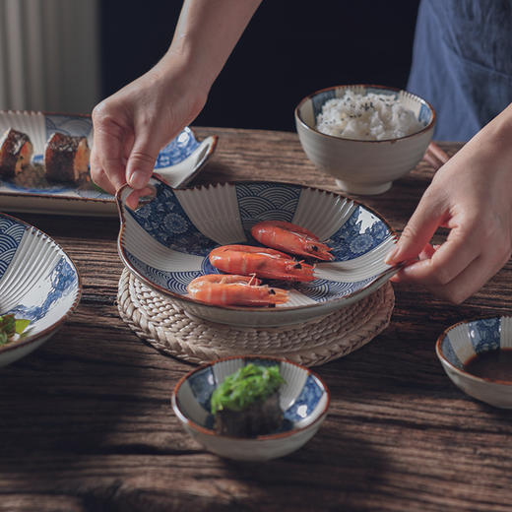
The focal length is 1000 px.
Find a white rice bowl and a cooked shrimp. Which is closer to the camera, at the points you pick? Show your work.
White rice bowl: pixel (367, 117), depth ≈ 88.1 cm
Cooked shrimp: pixel (260, 263), depth ≈ 73.3 cm
Comparison: 73.3 < 88.1
Closer: cooked shrimp
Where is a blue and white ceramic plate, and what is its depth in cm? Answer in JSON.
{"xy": [229, 220], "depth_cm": 80.5}
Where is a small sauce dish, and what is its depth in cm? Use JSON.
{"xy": [259, 448], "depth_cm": 55.9}
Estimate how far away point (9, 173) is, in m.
0.90
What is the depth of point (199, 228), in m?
0.79
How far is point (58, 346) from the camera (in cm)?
67.1
